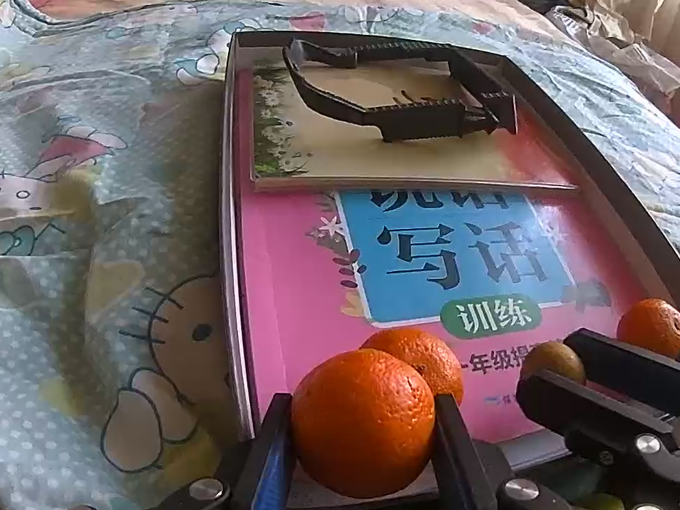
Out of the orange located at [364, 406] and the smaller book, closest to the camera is the orange.
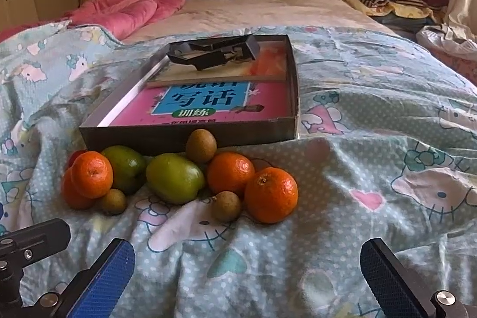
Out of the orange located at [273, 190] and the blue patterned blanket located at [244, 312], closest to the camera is the blue patterned blanket.
